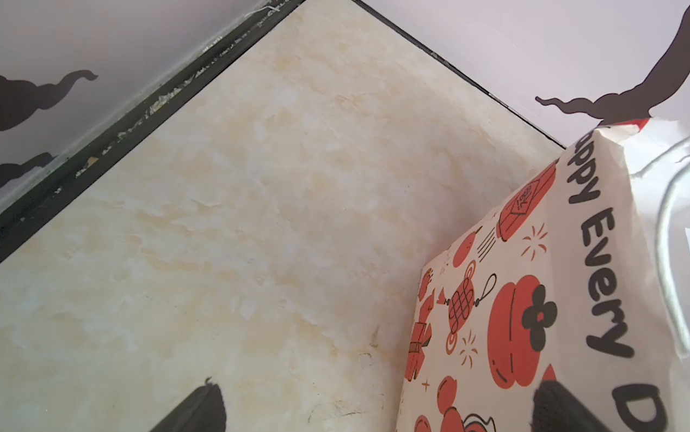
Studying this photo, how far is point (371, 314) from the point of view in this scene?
1.207 ft

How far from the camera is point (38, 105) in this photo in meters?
0.336

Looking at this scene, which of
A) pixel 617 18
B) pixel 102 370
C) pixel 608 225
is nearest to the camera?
pixel 608 225

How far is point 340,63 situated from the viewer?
1.708 ft

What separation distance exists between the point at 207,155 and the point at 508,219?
0.978 ft

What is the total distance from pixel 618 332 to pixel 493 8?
572 millimetres

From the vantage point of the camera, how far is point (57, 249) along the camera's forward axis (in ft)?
1.013

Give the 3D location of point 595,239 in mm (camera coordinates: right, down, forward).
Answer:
(115, 10, 159)

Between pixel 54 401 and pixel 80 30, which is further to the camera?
pixel 80 30

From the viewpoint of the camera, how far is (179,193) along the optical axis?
14.19 inches

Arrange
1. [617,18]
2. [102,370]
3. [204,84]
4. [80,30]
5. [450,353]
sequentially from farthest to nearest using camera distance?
[617,18] → [204,84] → [80,30] → [102,370] → [450,353]

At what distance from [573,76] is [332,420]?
614mm

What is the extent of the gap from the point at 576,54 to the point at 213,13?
556mm

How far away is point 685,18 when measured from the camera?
0.472 m

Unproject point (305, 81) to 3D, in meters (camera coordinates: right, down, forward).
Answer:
(-0.051, -0.167, 0.480)

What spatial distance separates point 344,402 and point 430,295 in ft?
0.379

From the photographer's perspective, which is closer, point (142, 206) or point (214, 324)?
point (214, 324)

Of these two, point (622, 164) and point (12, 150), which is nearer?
point (622, 164)

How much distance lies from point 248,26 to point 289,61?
0.334ft

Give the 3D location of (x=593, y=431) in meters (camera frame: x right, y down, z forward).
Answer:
(0.051, 0.041, 0.073)

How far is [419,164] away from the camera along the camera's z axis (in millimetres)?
482

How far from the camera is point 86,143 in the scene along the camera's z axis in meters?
0.402

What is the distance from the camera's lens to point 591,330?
147mm
